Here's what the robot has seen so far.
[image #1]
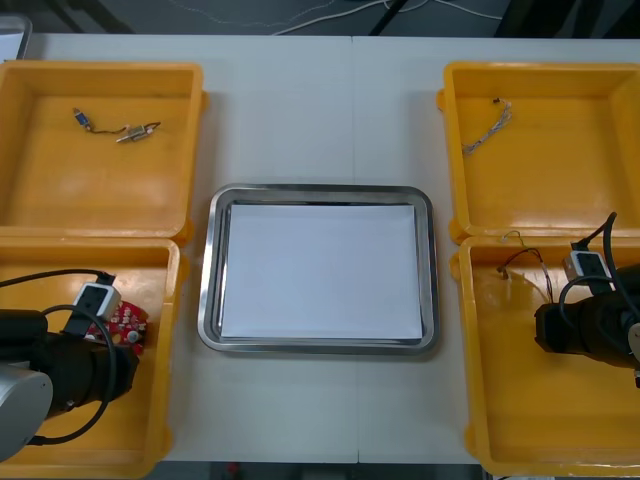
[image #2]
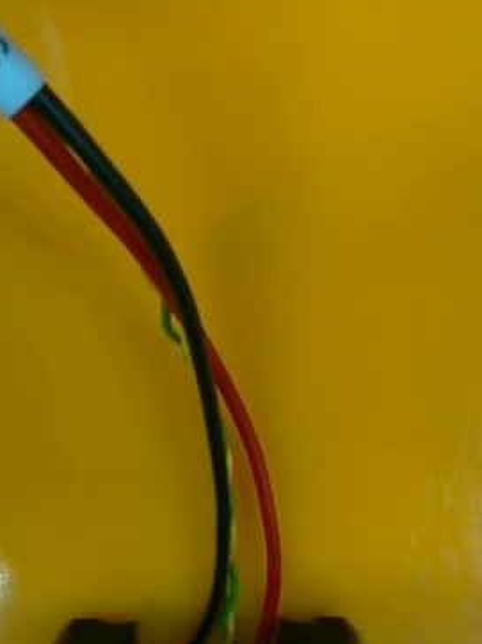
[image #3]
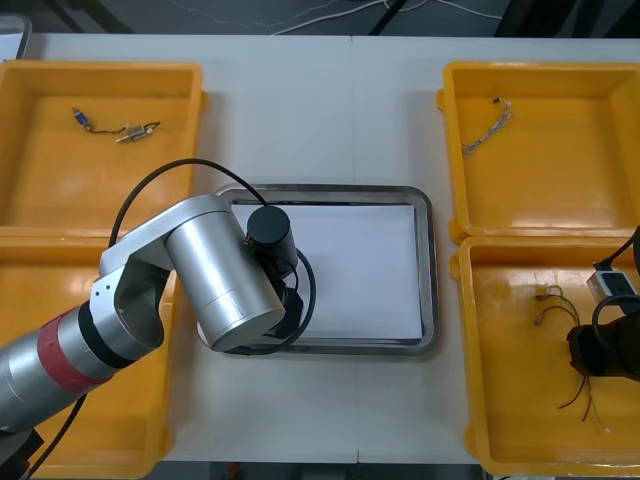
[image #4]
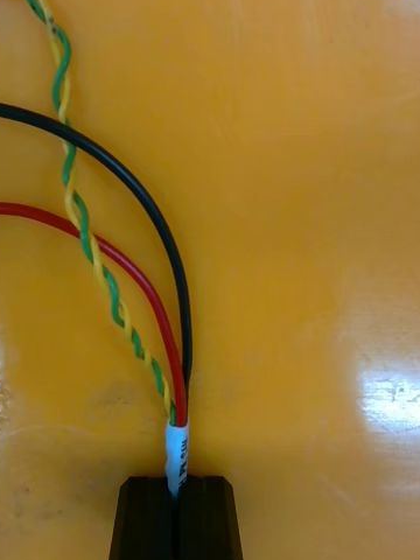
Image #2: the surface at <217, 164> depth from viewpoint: 8.0 cm
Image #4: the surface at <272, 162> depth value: 7.3 cm
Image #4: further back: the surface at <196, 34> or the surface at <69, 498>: The surface at <69, 498>
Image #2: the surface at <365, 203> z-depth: 8.2 cm
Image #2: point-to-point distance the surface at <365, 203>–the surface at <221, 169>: 1.7 cm
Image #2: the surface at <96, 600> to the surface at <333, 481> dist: 3.8 cm
